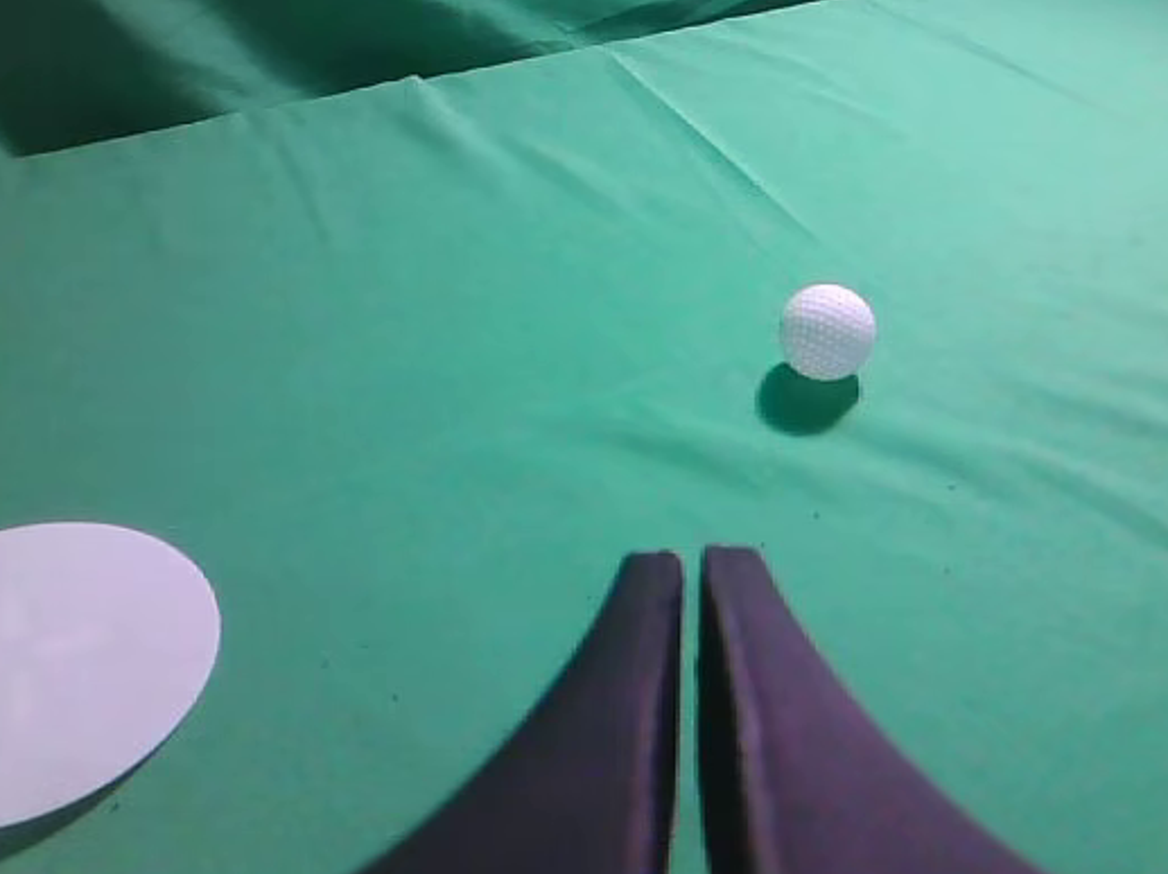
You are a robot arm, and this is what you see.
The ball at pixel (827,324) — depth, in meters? About 0.448 meters from the camera.
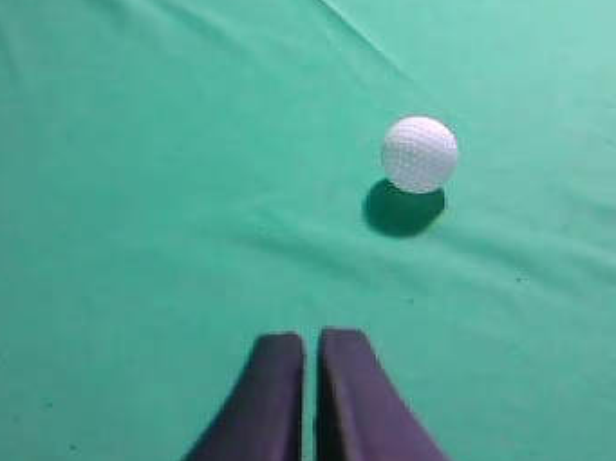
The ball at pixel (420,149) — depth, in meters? About 0.447 meters from the camera.
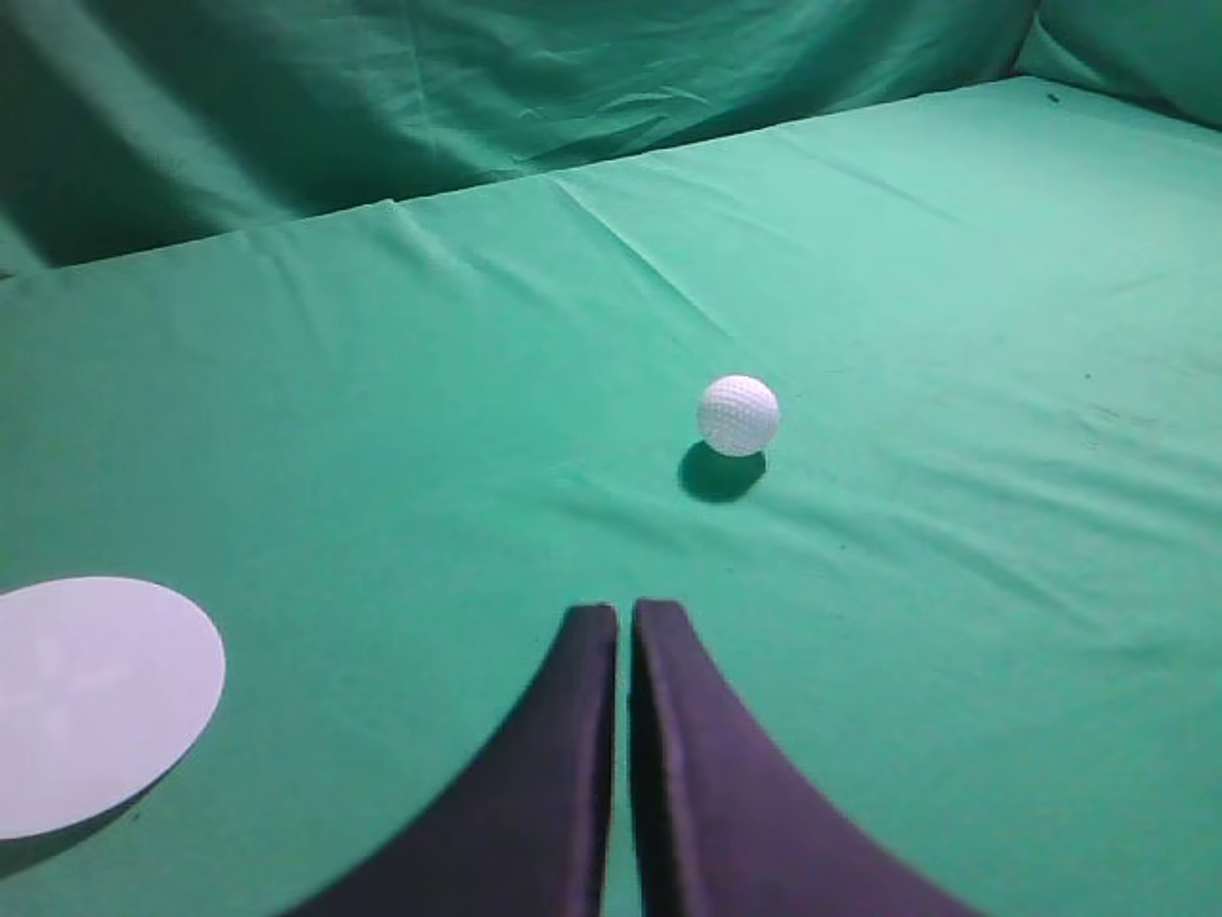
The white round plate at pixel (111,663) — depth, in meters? About 0.366 meters from the camera.
